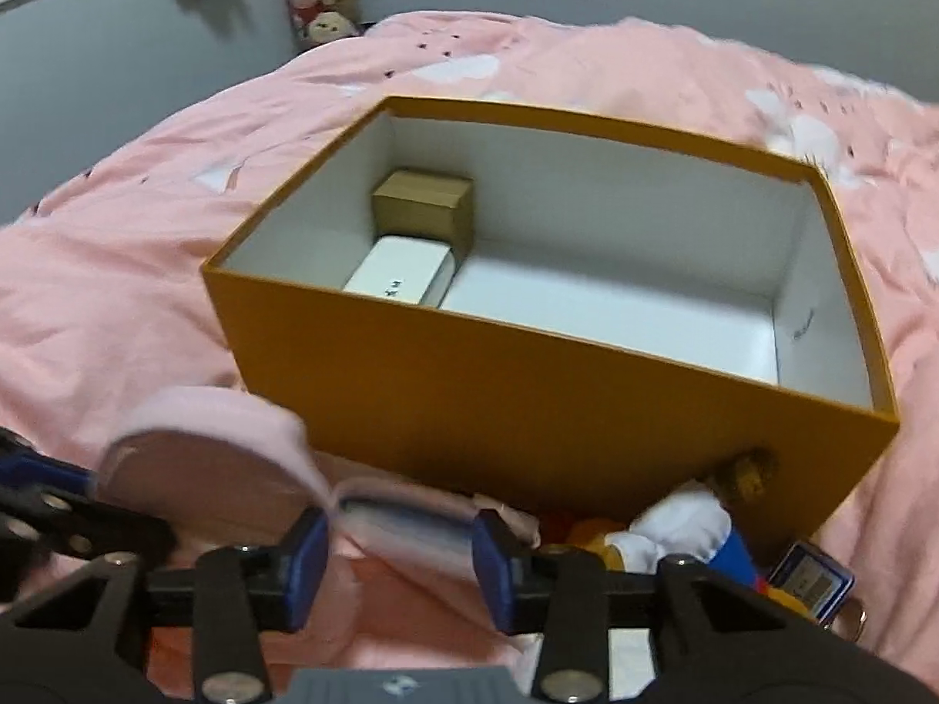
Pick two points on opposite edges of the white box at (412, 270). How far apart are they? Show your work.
Real size ≈ 5.9 cm
Opposite edges: (362, 261), (451, 277)
Size in the image = √((451 − 362)² + (277 − 261)²) = 90 px
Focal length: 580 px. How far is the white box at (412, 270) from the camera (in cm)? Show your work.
Distance = focal length × real size / size in the image = 580 × 5.9 / 90 = 38.0 cm
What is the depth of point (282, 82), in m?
0.693
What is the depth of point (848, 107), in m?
0.512
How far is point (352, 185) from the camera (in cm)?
35.4
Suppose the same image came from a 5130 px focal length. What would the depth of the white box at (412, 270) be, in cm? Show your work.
Distance = focal length × real size / size in the image = 5130 × 5.9 / 90 = 336.3 cm
